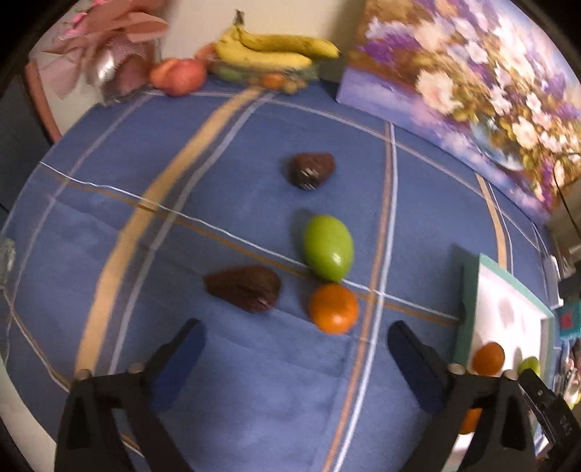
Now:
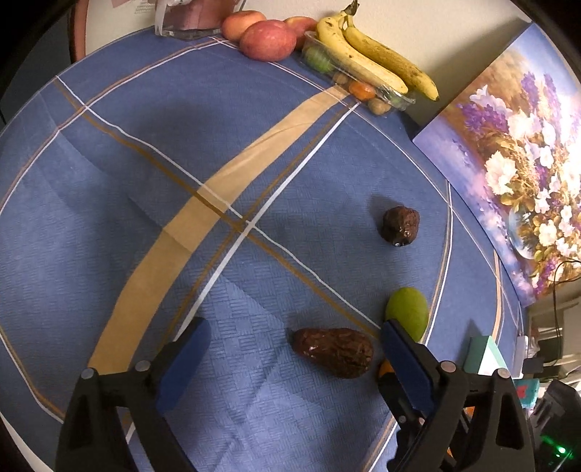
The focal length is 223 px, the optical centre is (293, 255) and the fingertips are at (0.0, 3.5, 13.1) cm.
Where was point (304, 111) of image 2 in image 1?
[215, 119]
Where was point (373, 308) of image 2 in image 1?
[290, 246]
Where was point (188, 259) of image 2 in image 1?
[135, 246]
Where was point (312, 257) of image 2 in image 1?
[222, 220]
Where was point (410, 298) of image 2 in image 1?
[321, 227]
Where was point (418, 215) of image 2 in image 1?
[328, 155]
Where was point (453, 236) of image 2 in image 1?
[399, 167]
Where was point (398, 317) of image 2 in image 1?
[310, 247]
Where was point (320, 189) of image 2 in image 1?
[230, 169]
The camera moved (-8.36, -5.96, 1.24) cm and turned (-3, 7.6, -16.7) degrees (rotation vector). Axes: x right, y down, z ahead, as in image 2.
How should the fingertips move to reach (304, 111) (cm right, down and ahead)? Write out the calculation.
Match in image 1: (215, 119)
Lens distortion: too large to triangulate
Depth by eye ≈ 20.1 cm
Right of the camera ≈ 1.1 cm
Down from the camera ≈ -15.2 cm
From the fingertips = (right, down, depth) - fingertips = (1.1, -15.2, 20.1) - (0.0, 3.5, 13.1) = (1.1, -18.7, 7.0) cm
Would closing now pinch that exact spot? no
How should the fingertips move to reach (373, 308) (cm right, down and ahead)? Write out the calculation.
Match in image 1: (290, 246)
Lens distortion: small
Corrected for the turn = (290, 246) rotated by (3, -7.6, 16.7) degrees = (265, 229)
Shift in x = 265 - 373 = -108 px
Pixels from centre = 265 - 293 = -28 px
Depth = (focal length · move right - pixels from centre · move ahead) / shift = (223 · (-8.36) - (-28) · 1.24) / (-108) = (-1864.28 - (-34.72)) / (-108) = -1829.56 / (-108) = 16.9 cm
Right of the camera ≈ 6.4 cm
Down from the camera ≈ 4.3 cm
From the fingertips = (right, down, depth) - fingertips = (6.4, 4.3, 16.9) - (0.0, 3.5, 13.1) = (6.4, 0.8, 3.8) cm
Would closing now pinch that exact spot? no
